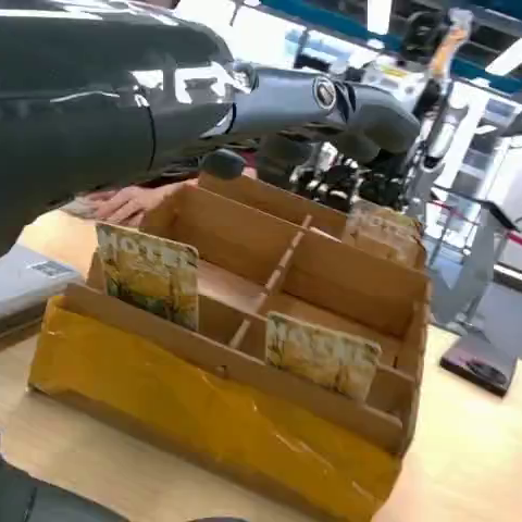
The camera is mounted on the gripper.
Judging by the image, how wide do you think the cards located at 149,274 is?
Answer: 5.4 centimeters.
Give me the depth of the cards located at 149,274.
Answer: 23.1 centimeters.
